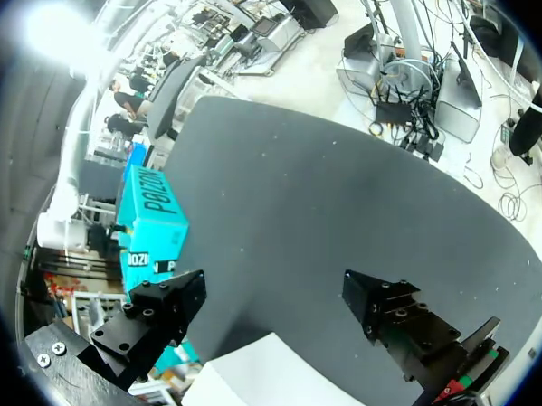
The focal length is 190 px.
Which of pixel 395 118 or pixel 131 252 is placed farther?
pixel 395 118

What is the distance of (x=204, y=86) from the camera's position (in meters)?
1.24

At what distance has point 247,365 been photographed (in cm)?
18.8

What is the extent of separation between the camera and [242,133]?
43.2 centimetres

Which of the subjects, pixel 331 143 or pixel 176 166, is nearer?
pixel 331 143

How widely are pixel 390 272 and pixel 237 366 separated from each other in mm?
236

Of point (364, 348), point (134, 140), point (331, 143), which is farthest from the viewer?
point (134, 140)

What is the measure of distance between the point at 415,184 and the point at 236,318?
1.298 feet

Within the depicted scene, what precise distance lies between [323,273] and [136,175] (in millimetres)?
665

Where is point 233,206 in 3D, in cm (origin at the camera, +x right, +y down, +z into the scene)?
(-7.8, 0.7, 39.6)

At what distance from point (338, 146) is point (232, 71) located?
2.46m

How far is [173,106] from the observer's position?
1078 millimetres

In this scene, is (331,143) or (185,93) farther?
(185,93)

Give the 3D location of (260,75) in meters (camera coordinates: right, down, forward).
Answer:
(-0.116, -1.318, 1.655)

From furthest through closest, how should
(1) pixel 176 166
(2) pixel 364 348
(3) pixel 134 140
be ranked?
1. (3) pixel 134 140
2. (1) pixel 176 166
3. (2) pixel 364 348

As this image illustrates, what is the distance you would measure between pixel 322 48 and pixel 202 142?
157.0cm

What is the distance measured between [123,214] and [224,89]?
1181 mm

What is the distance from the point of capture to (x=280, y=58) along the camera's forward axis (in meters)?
1.52

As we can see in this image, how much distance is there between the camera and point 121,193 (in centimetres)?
134.5

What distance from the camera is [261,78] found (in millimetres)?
1652

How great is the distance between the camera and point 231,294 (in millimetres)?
357

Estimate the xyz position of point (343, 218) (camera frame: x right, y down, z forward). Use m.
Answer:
(0.101, 0.021, 0.254)

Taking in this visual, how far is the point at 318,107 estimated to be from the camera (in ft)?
3.82
